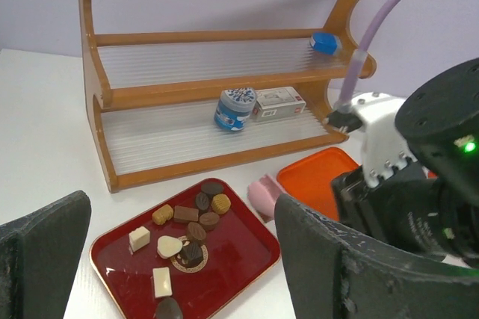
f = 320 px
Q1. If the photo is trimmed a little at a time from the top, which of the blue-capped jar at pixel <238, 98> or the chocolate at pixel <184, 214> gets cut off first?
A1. The blue-capped jar

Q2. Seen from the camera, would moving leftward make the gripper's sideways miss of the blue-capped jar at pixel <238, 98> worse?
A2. Yes

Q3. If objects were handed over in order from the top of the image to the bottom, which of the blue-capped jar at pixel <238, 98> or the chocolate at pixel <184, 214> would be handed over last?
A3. The chocolate

